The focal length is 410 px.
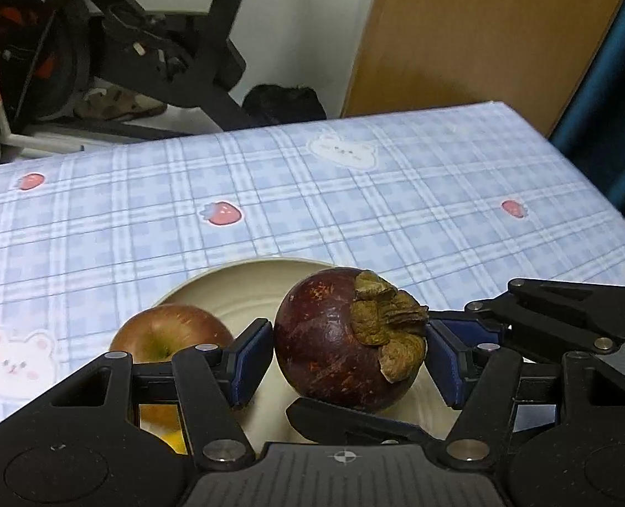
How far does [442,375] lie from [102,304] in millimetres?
204

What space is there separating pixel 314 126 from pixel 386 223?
133mm

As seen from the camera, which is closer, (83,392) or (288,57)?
(83,392)

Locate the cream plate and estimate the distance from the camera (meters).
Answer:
[248, 286], 0.237 meters

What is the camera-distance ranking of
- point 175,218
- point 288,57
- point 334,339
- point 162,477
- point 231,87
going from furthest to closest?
point 288,57 → point 231,87 → point 175,218 → point 334,339 → point 162,477

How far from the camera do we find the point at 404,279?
277 mm

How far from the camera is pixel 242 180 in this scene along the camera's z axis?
12.43 inches

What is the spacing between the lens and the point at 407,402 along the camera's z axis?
0.213 meters

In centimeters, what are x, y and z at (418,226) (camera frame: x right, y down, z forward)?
(8.2, -2.0, 31.1)

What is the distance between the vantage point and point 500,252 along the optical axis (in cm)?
30.8

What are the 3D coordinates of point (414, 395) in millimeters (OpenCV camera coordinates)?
(56, 80, 216)

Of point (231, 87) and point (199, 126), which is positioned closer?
point (231, 87)

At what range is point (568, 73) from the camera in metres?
0.453

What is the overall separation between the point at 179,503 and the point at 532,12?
0.571 meters

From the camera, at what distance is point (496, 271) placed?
29.4cm

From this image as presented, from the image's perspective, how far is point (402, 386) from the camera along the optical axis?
120 mm

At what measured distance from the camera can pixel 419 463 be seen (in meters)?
0.056

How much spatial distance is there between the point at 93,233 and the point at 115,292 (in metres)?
0.055
